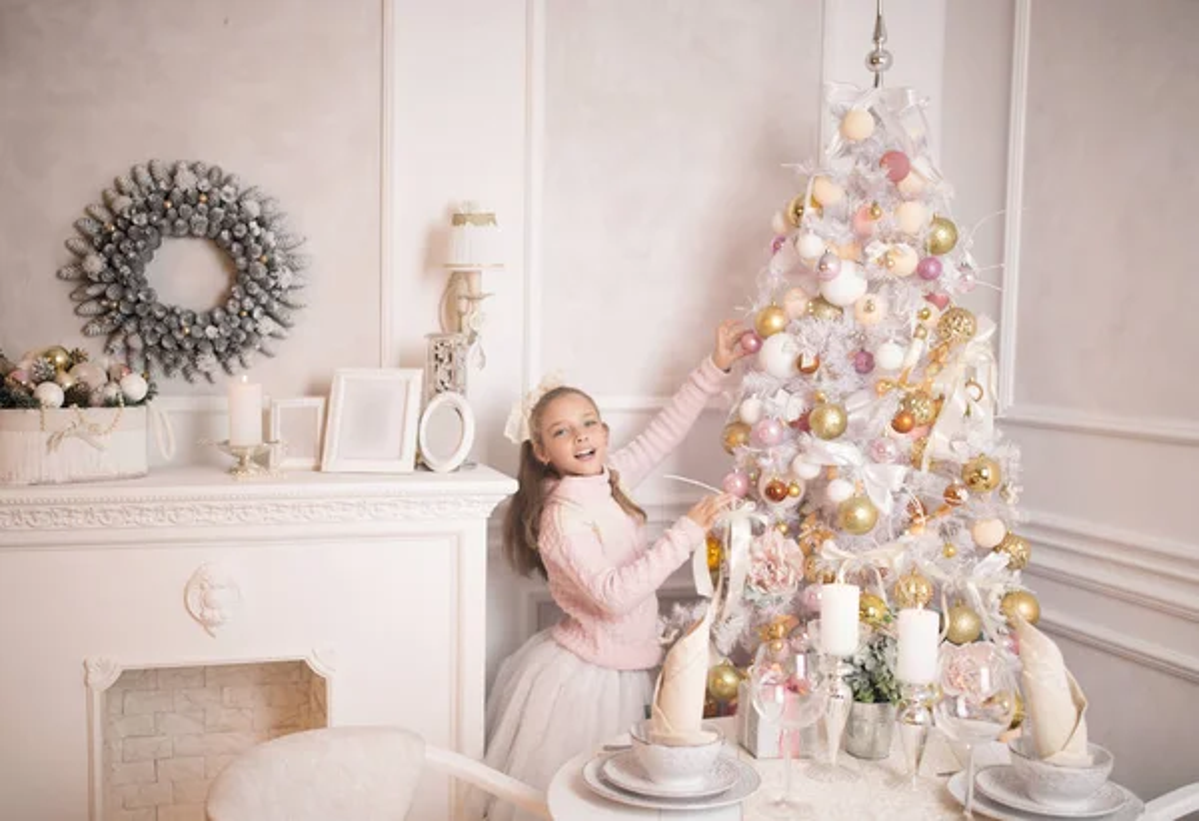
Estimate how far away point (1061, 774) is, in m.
1.908
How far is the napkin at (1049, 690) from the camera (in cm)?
195.4
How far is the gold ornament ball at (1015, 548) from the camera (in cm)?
288.9
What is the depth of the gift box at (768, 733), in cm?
225.2
